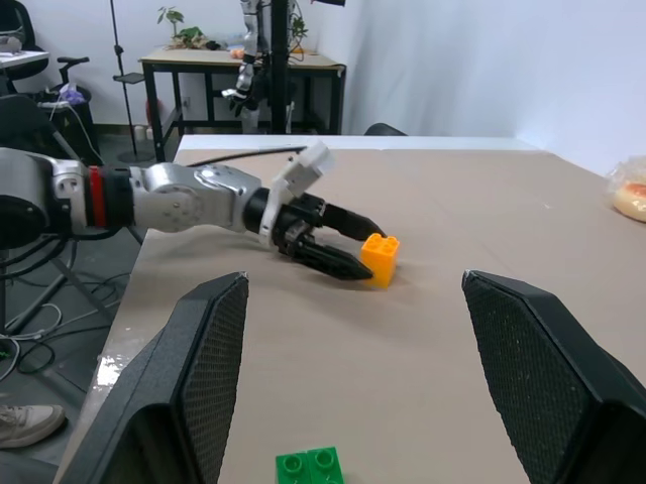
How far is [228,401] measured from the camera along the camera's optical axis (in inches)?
3.25

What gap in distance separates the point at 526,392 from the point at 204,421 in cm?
5.9

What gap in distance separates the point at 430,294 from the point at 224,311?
0.32 m

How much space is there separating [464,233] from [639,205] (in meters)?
0.28

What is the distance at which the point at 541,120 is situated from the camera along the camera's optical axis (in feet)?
2.73

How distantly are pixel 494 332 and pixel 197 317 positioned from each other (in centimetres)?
6.3

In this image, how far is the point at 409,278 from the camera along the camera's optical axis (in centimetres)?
39.4

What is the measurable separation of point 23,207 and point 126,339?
127 millimetres

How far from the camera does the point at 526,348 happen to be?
74 mm

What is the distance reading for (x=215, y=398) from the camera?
0.242 ft

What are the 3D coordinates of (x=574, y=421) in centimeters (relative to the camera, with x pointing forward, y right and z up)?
(6.1, 4.0, -2.8)

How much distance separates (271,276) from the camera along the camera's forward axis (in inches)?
14.87

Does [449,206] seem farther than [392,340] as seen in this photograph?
Yes

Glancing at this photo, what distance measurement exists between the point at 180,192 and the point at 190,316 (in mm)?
309

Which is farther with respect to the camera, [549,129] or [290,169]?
[549,129]

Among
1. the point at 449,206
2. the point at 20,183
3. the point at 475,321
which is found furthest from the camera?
the point at 449,206

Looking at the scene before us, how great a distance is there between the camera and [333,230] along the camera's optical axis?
0.47m

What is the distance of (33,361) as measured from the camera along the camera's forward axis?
1.06 metres

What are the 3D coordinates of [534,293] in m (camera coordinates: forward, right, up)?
(0.078, 0.042, -0.010)

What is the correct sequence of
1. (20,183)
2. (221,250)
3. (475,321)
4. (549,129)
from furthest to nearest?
(549,129), (221,250), (20,183), (475,321)

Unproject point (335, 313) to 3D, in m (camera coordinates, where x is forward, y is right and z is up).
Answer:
(0.341, 0.015, -0.061)

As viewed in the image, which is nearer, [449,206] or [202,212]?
[202,212]

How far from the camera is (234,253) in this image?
1.341 ft
